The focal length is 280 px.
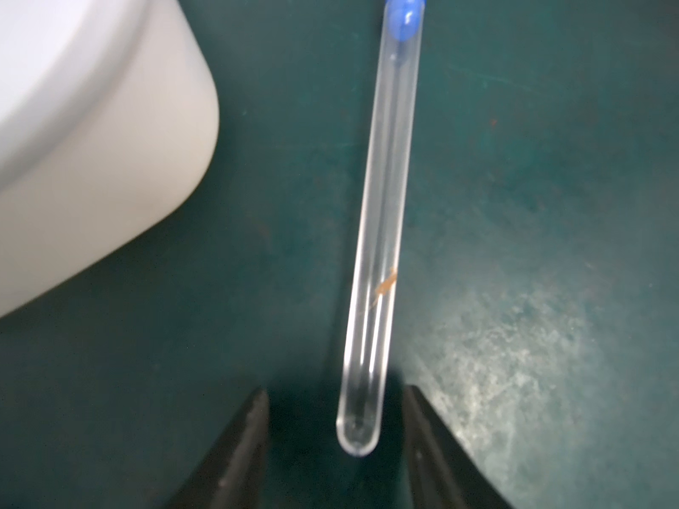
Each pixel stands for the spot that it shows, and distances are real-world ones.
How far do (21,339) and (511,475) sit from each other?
17.6 centimetres

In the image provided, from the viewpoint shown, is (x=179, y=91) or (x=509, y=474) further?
(x=509, y=474)

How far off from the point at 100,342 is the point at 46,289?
24mm

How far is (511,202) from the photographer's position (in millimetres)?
108

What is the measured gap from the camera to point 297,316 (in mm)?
103

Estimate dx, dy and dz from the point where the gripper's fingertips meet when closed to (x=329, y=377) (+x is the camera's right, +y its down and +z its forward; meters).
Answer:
(-0.002, -0.007, 0.004)

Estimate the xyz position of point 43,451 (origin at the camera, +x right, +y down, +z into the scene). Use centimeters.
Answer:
(-10.2, 6.3, 9.8)

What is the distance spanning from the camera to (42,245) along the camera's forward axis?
70mm

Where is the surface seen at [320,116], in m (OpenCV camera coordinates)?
(-0.008, -0.051, 0.112)

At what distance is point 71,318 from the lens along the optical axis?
103 mm

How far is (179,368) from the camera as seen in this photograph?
10.1 centimetres

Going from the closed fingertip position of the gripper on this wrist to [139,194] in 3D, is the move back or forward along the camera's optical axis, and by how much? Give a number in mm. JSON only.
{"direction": "back", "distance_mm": 18}

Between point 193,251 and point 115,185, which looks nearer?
point 115,185

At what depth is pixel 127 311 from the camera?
10.4 cm

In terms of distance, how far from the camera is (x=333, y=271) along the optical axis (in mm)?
105

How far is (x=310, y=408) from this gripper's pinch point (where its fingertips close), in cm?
0.9

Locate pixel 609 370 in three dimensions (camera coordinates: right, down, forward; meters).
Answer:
(0.093, 0.037, 0.101)

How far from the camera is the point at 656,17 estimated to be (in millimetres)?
116

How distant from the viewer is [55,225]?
0.066 m

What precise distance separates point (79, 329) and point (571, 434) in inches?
6.88

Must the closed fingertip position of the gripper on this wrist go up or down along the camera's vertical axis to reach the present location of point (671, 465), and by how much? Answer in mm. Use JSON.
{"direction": "down", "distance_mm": 17}

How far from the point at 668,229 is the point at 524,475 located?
9.8 cm

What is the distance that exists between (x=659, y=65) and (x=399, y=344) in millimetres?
147

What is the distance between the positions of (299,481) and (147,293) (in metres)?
0.081
